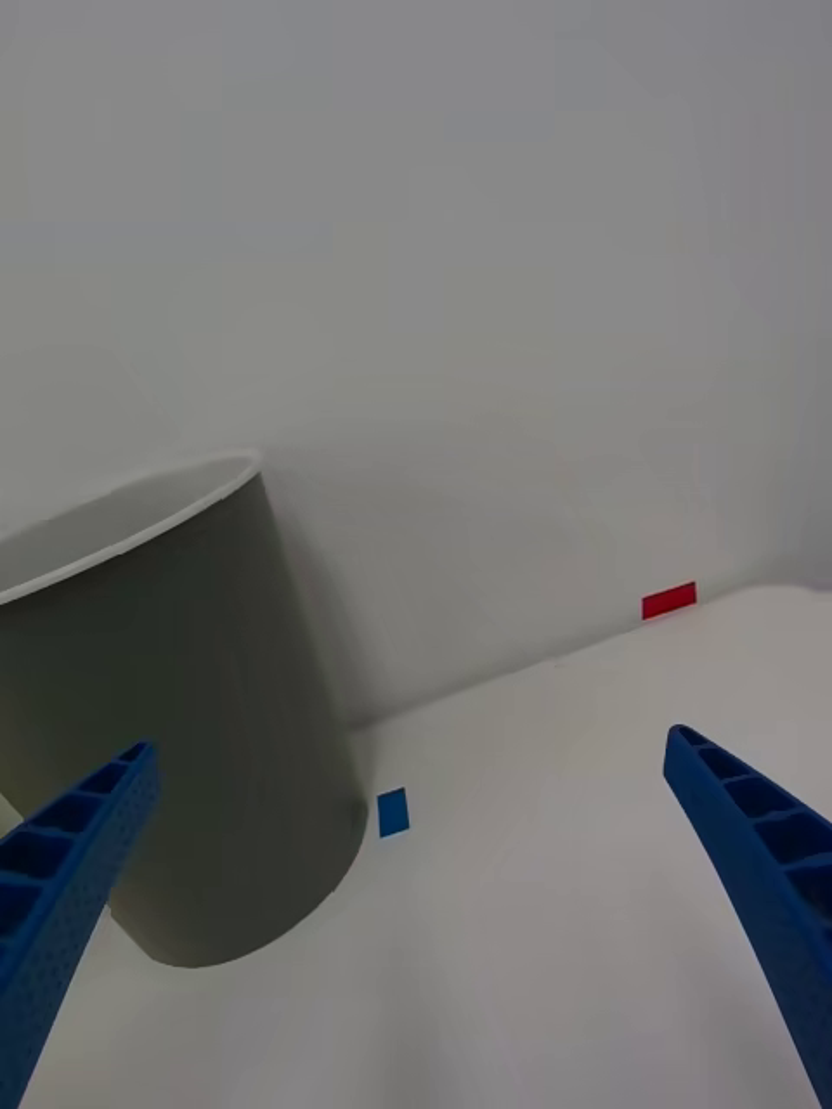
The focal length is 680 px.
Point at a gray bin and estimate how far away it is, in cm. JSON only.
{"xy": [163, 730], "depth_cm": 30.3}
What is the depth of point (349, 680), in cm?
51.5
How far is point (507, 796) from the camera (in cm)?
40.3
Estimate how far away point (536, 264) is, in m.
0.428
